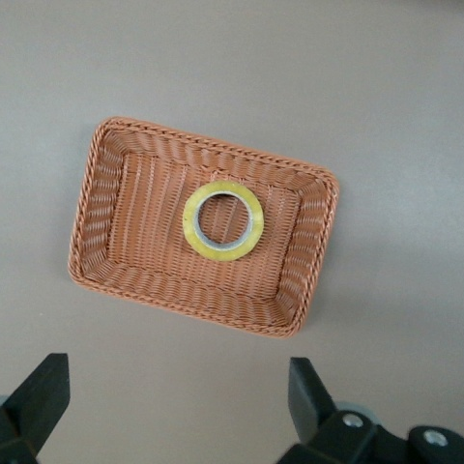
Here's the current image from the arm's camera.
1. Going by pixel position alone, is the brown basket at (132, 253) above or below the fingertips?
In the photo, the brown basket at (132, 253) is above the fingertips.
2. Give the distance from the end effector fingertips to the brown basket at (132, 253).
Close to 43.1 cm.
